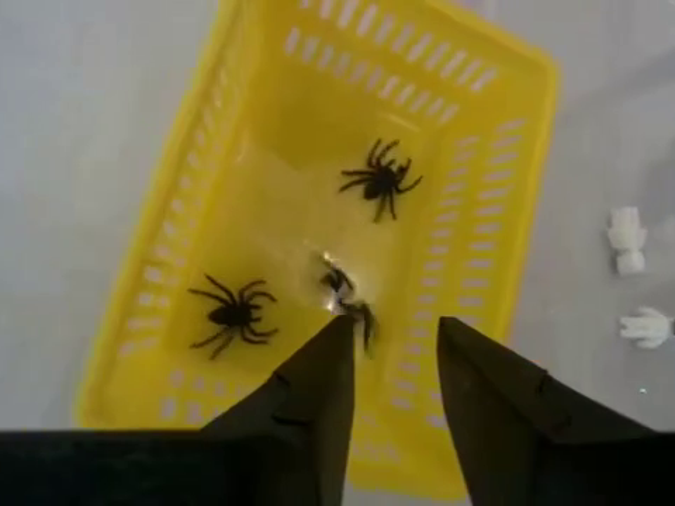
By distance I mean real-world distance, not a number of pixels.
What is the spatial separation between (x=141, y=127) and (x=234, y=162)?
0.036 meters

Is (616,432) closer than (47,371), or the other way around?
(616,432)

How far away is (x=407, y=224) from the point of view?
19.3 cm

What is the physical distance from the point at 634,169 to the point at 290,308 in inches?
7.97

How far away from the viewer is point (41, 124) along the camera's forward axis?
0.162 m

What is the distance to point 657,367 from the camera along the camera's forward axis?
0.765ft

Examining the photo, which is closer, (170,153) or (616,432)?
(616,432)

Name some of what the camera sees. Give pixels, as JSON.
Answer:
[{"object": "small black trinket", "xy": [362, 311]}]

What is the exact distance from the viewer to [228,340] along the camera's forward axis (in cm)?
16.7

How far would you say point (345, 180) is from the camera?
0.187m

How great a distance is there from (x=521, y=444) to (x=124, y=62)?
0.590 ft

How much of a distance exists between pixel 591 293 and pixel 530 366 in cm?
17.6

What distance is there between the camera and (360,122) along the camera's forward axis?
19.1 cm

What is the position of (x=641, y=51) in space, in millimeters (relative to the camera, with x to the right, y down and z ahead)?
(173, -115, 250)

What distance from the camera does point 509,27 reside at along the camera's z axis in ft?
0.737

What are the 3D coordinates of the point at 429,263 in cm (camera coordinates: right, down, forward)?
(3.8, 0.4, 18.4)

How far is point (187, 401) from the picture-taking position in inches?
5.28

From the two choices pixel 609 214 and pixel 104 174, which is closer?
pixel 104 174
